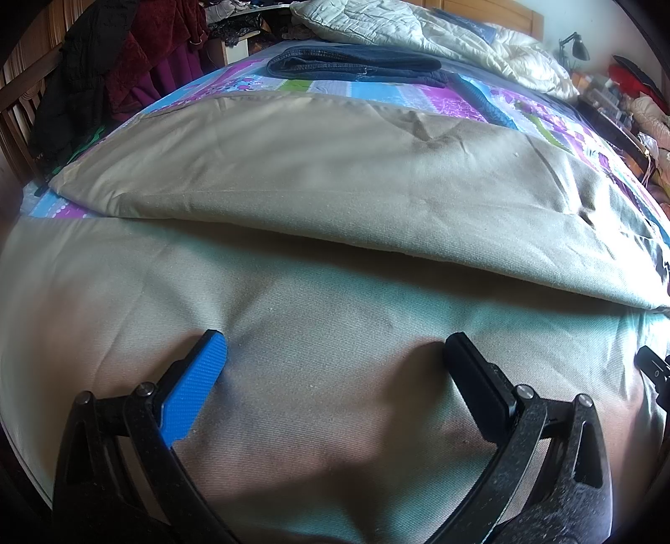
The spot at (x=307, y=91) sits 0.311 metres from the camera.
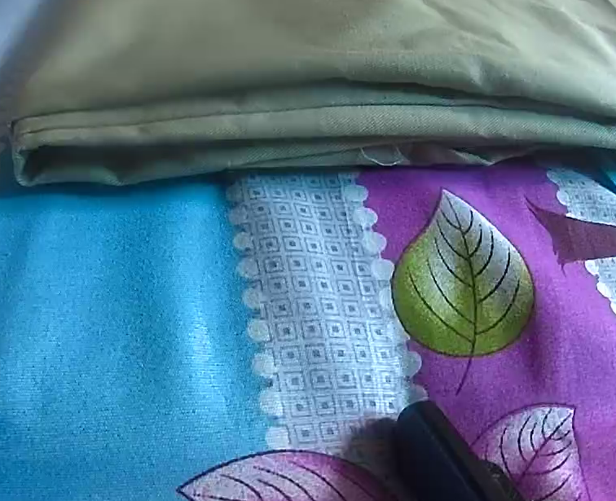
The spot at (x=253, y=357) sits 0.110 metres from the camera.
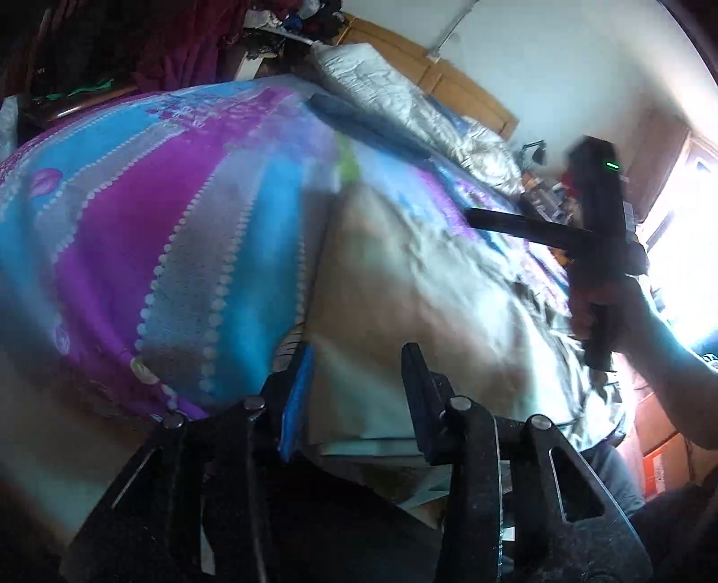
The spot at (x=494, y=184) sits 1.424 metres from the camera.
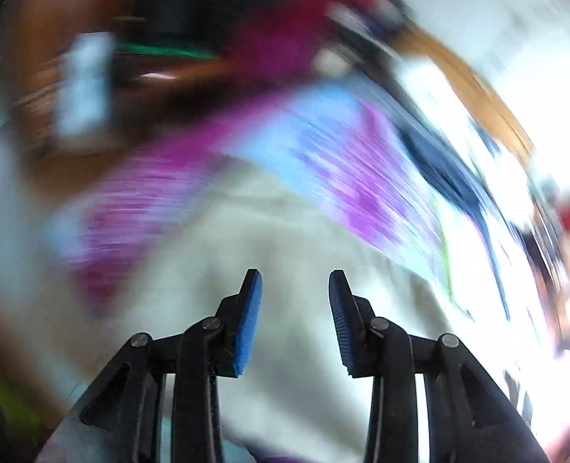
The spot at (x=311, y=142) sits 0.345 metres from the camera.
